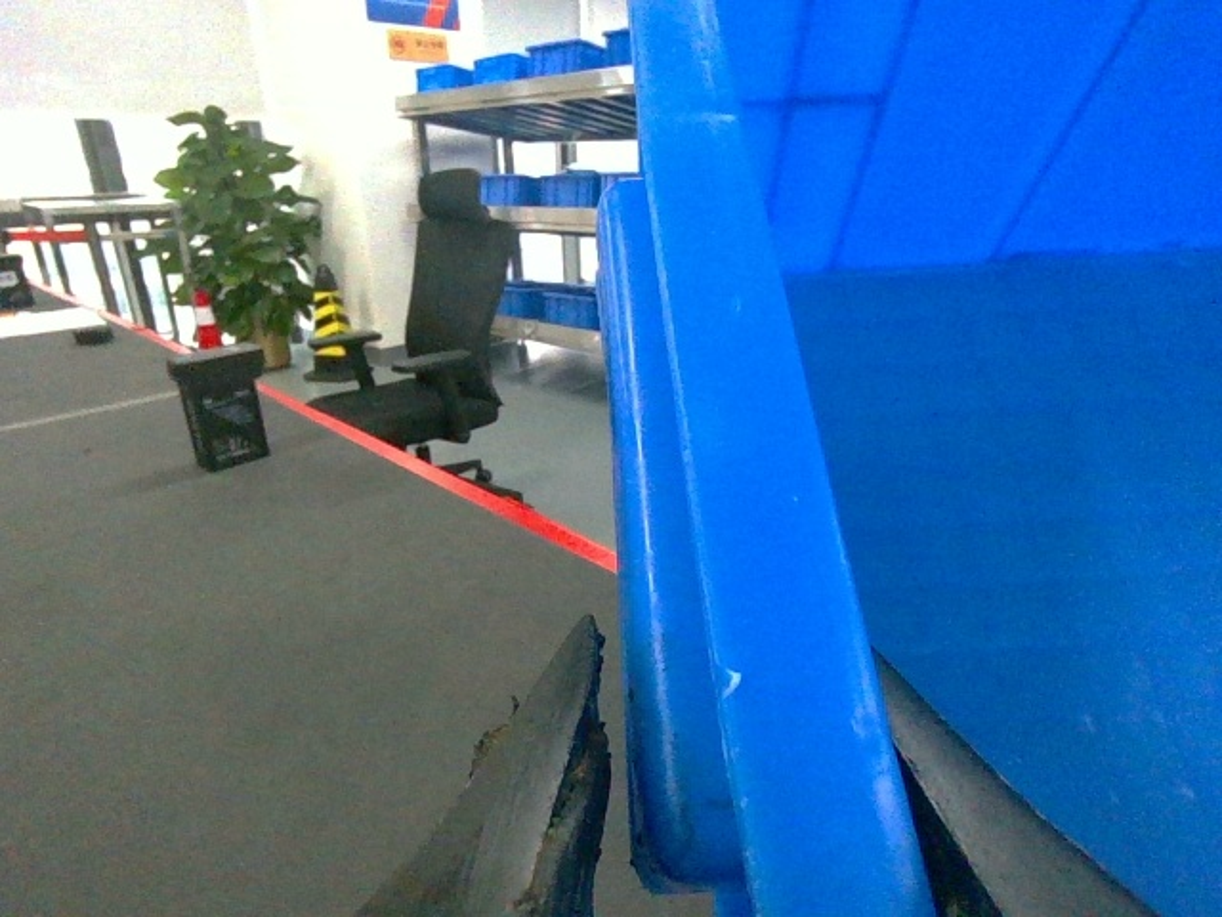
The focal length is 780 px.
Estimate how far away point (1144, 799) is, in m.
0.202
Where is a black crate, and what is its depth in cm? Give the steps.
Pixel: (220, 405)
Edges: (211, 349), (243, 463)
Size in pixels = √((243 − 211)² + (463 − 349)²) = 118 px
Real size ≈ 14.6 cm
Distance = focal length × real size ÷ size in pixels = 780 × 14.6 ÷ 118 = 96.5 cm
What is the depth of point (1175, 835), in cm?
19.6
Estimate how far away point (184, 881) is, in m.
0.403
